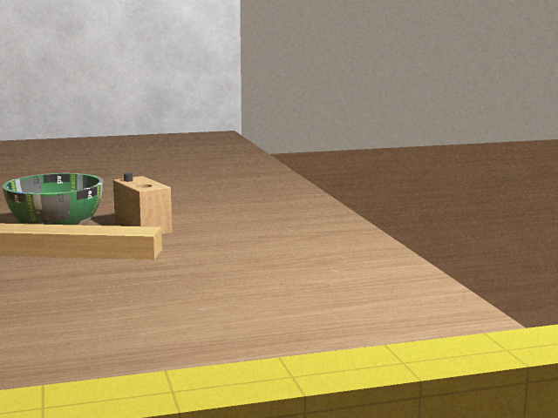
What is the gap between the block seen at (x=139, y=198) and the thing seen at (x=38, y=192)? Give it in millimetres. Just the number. 10
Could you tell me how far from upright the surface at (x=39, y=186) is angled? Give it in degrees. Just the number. 13
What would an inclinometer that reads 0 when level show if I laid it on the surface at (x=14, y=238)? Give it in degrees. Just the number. 88
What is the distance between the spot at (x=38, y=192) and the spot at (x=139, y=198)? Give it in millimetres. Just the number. 123
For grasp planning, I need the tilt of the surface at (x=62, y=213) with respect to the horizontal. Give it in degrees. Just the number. 67
